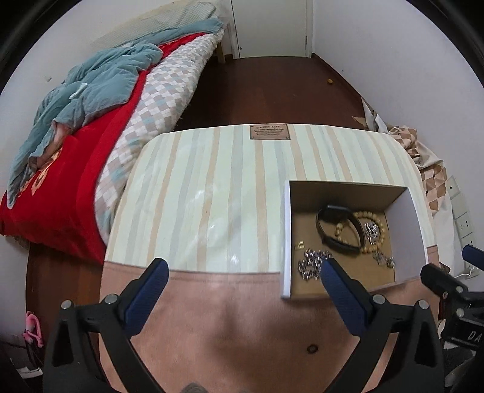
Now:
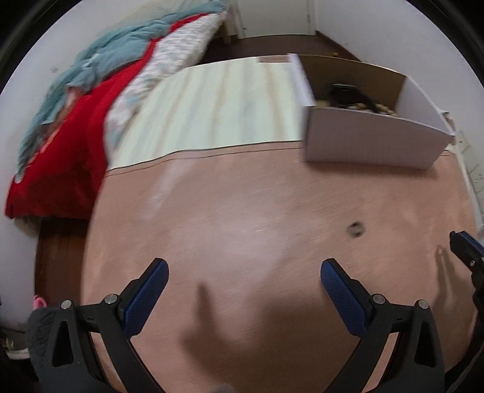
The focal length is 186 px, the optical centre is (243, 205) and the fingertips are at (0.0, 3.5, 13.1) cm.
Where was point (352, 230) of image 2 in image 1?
[309, 349]
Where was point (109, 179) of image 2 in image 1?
[106, 271]
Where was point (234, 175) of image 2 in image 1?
[220, 306]
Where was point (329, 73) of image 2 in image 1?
[321, 191]
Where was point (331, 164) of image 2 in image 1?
[305, 302]
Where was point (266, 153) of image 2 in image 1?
[248, 285]
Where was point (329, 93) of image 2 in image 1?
[317, 213]
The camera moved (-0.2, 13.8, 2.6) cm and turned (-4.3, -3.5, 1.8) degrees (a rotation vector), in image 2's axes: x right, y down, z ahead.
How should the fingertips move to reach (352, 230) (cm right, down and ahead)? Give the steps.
In image 1: (309, 349)
Lens distortion: too large to triangulate
Depth by eye ≈ 14.6 cm
Right of the camera ≈ 9.8 cm
Down from the camera ≈ 2.2 cm
Offset = (right, down, depth) - fingertips = (9.8, 2.2, 14.6) - (0.0, 3.5, 13.1) = (9.8, -1.3, 1.5) cm
Is that point where the fingertips would close? no
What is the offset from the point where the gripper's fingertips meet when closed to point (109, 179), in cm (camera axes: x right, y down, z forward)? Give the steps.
In image 1: (106, 271)
Lens distortion: too large to triangulate
Depth by eye ≈ 22.9 cm
Right of the camera ≈ -20.8 cm
Down from the camera ≈ -3.9 cm
Offset = (right, down, depth) - fingertips = (-20.8, -3.9, 22.9) - (0.0, 3.5, 13.1) = (-20.8, -7.4, 9.8) cm
Is that point where the fingertips would close? no
